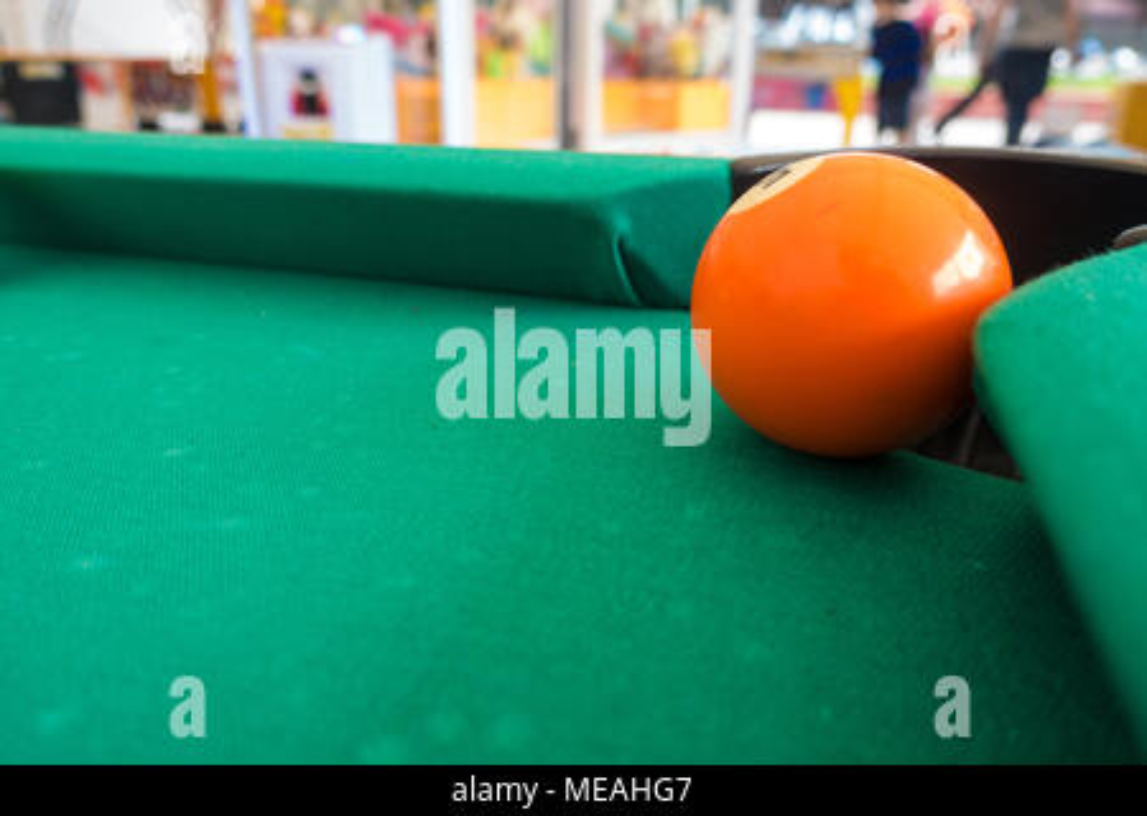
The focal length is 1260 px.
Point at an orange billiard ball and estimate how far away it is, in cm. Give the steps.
Pixel: (847, 302)
Endpoints: (743, 416), (954, 184)
Span in pixels = √((954 - 743)² + (416 - 184)²) = 314 px
Real span ≈ 5.6 cm
Depth = focal length × real span / span in pixels = 1260 × 5.6 / 314 = 22.5 cm
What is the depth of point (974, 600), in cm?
19.9
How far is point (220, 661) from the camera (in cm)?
18.7
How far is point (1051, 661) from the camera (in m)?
0.188
